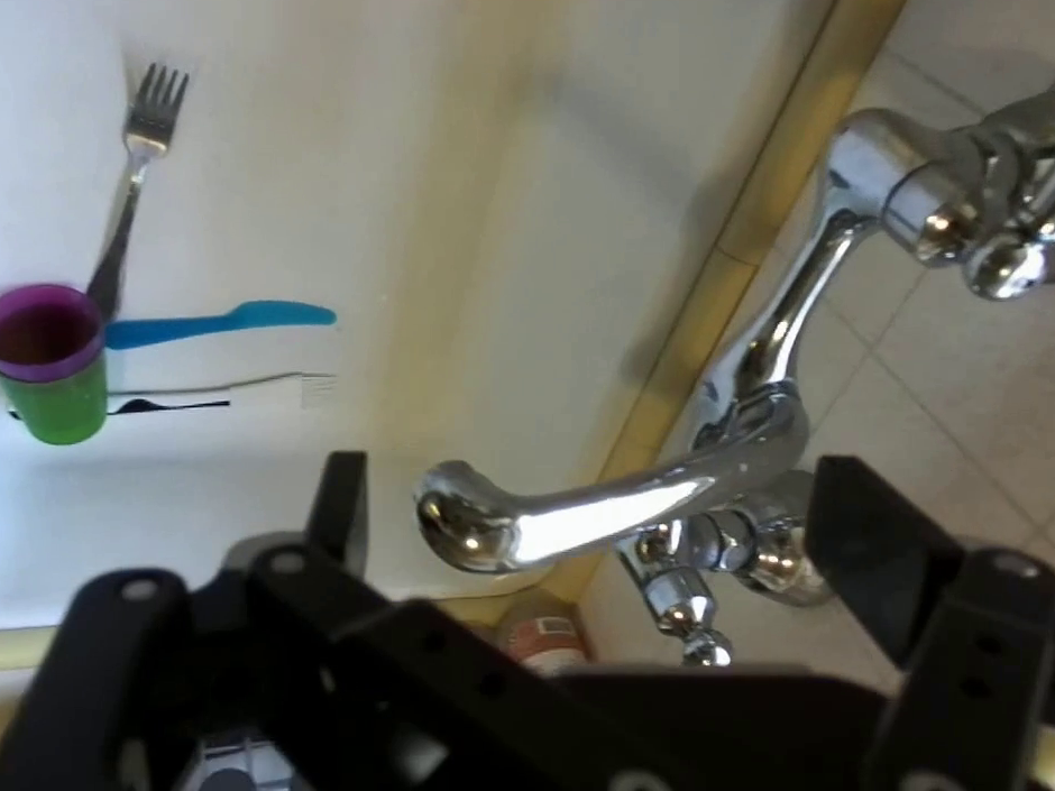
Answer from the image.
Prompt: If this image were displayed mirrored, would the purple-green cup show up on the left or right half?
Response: right

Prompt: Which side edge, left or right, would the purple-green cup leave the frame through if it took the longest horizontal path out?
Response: right

